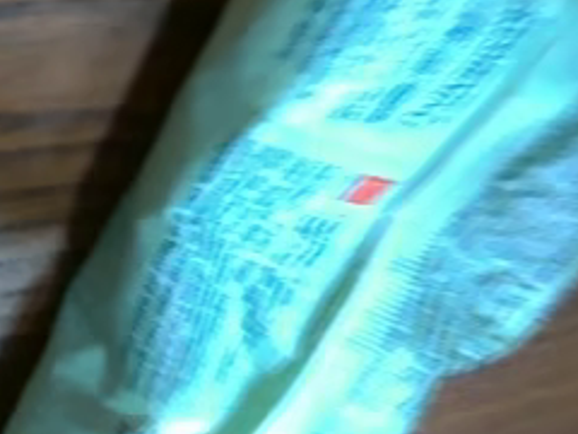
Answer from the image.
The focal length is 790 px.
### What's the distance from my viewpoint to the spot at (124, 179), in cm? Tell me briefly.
The distance from the camera to the spot at (124, 179) is 10.8cm.

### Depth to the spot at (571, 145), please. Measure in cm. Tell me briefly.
The spot at (571, 145) sits 10.2cm from the camera.

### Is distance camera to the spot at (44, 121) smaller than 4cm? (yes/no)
no

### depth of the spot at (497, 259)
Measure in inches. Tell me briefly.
From the viewpoint of this photo, the spot at (497, 259) is 4.3in away.

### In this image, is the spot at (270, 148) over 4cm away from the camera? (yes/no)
yes

